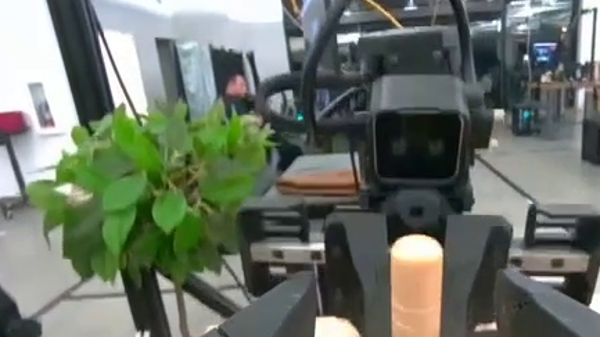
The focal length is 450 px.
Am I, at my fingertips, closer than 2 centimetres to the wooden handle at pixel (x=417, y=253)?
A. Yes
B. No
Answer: B
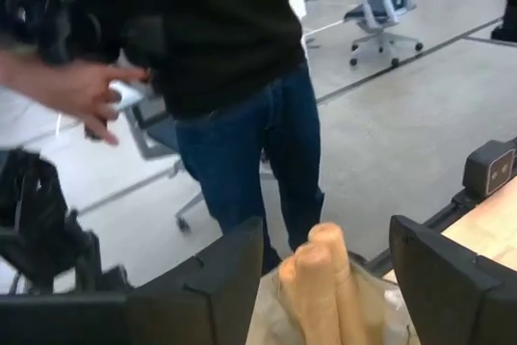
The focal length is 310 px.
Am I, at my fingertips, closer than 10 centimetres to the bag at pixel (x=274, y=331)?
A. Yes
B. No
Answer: A
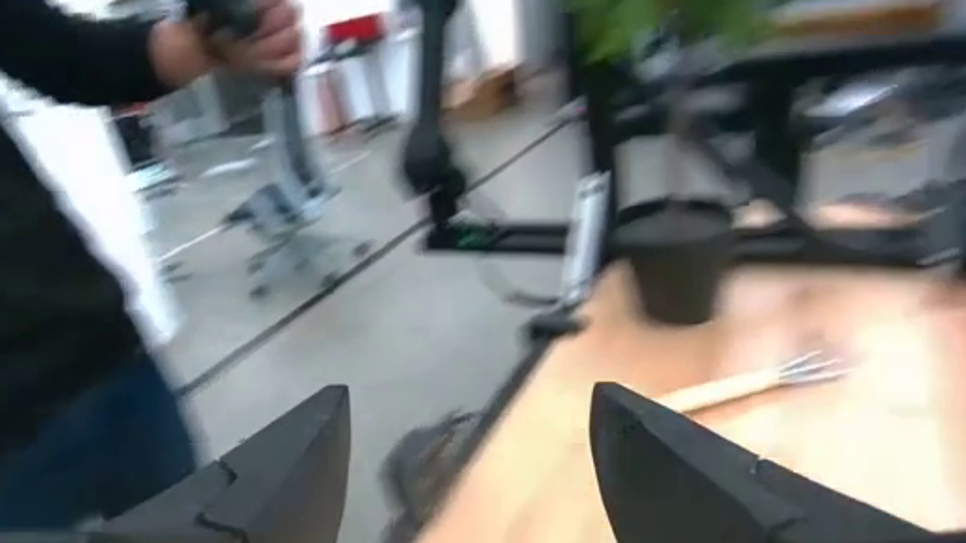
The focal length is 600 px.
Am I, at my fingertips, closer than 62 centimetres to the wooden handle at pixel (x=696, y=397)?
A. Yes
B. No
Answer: A
